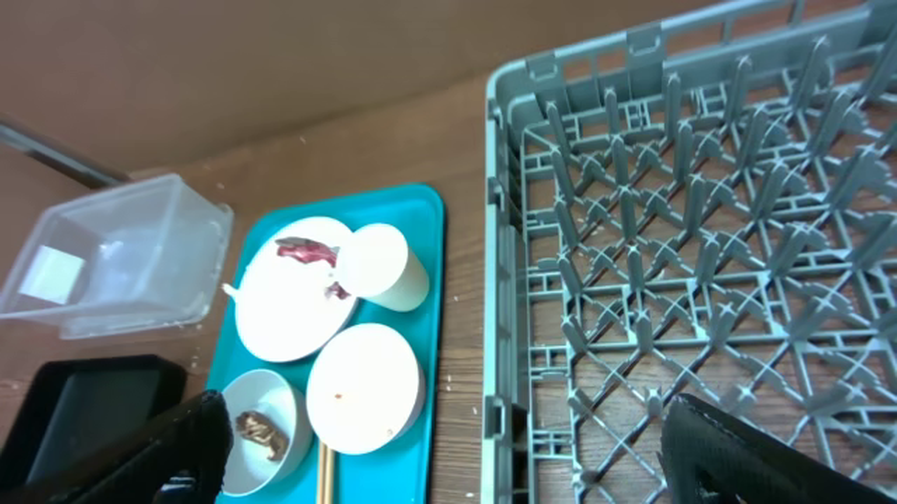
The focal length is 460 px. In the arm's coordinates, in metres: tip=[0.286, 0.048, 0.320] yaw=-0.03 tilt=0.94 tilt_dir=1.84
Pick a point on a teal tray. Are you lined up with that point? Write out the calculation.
Teal tray: pixel (381, 476)
Where the gripper would land if lowered vertically: (595, 458)
Error right in the image ~ -0.198 m
Error up in the image ~ -0.016 m
Image right, in the arm's axes = (cos(yaw), sin(yaw)) = (cos(-0.03), sin(-0.03)) = (1.000, -0.030)
Image up, in the arm's axes = (-sin(yaw), cos(yaw)) = (0.030, 1.000)
Move = error right * image right + error up * image up = -0.198 * (1.000, -0.030) + (-0.016) * (0.030, 1.000) = (-0.198, -0.010) m
Goal = tip + move = (0.286, 0.048) + (-0.198, -0.010) = (0.088, 0.038) m
Length of the move = sqrt((-0.198)**2 + (-0.010)**2) = 0.198 m
Lined up (within 0.02 m)? 0.198 >= 0.02, so no
